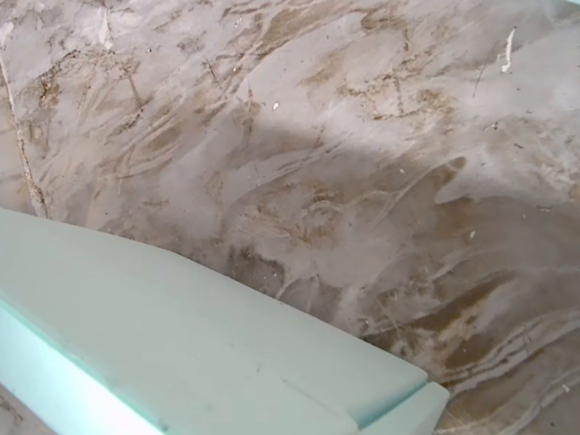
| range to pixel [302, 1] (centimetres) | 26.4 |
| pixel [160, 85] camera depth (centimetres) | 29.3 |
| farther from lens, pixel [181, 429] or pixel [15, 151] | pixel [15, 151] |
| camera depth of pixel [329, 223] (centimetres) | 23.0 |
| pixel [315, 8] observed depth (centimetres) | 26.0 |
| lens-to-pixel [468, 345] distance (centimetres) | 19.6 |
